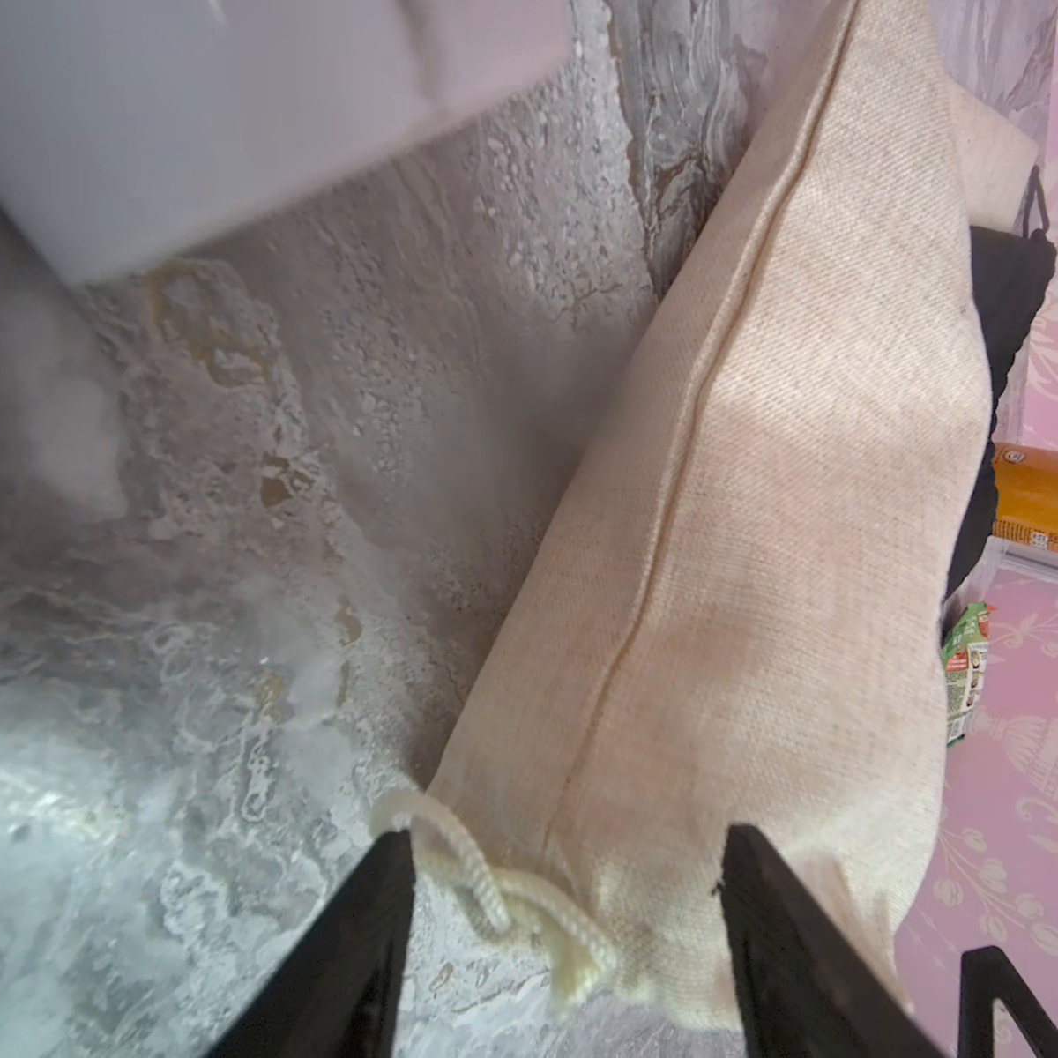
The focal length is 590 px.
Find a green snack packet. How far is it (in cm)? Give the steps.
Position in the image: (969, 637)
Edges: (960, 740), (967, 607)
Span in the image = √((967 - 960)² + (740 - 607)²) = 133 px
True span ≈ 13.0 cm
Distance from the camera = focal length · true span / span in the image = 590 · 13.0 / 133 = 57.7 cm
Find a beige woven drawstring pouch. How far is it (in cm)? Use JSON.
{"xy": [711, 681], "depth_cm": 11.8}
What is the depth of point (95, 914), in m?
0.114
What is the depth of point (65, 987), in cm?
11.4
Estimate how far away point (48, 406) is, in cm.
9.1
